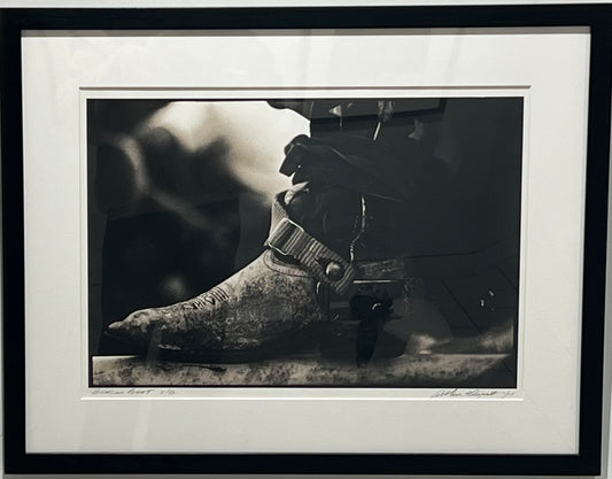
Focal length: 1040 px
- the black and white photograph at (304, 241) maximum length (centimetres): 44.5
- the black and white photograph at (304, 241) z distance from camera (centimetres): 108.7
